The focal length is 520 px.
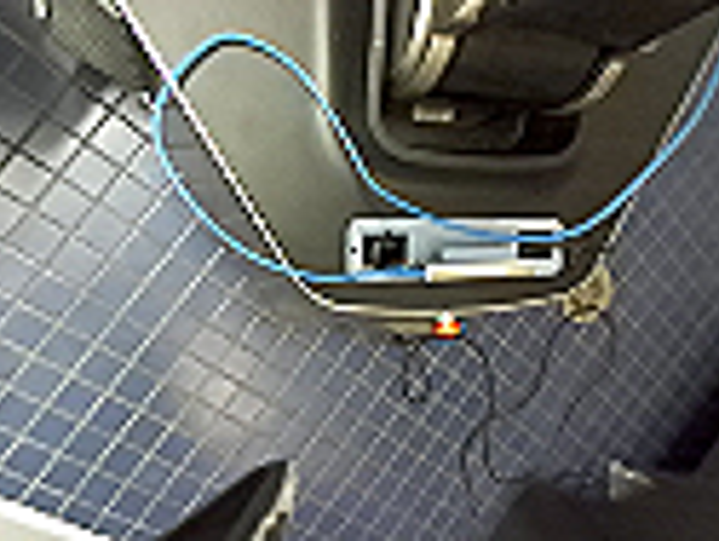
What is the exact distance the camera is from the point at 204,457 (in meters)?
0.743

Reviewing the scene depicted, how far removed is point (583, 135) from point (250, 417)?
579 mm

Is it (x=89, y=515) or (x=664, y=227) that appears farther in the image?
(x=664, y=227)

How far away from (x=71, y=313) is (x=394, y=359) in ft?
1.525

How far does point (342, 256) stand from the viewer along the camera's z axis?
0.411 metres

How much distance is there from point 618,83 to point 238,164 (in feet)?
1.188

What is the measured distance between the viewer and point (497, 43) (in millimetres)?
345

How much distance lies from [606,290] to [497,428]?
327mm

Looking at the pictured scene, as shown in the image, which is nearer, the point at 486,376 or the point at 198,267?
the point at 198,267

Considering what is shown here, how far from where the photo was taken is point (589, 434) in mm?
1035

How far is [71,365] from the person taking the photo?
652mm

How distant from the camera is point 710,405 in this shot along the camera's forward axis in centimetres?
115.7

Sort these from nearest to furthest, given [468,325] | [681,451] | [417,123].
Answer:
1. [417,123]
2. [468,325]
3. [681,451]

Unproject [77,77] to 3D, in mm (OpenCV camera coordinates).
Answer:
(-323, -221, 593)

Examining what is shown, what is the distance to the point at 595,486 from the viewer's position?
105.4cm

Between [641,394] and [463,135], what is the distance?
85.8cm

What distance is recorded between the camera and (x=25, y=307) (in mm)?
621

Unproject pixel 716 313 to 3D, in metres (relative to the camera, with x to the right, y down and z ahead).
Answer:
(0.771, 0.093, 1.100)

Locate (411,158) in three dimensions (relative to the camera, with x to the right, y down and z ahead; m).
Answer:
(0.039, -0.085, 0.395)

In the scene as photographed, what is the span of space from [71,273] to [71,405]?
17.6cm

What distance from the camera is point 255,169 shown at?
1.245 ft

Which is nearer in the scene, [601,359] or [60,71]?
[60,71]

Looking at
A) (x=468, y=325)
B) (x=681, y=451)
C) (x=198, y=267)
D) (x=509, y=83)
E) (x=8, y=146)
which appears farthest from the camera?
(x=681, y=451)
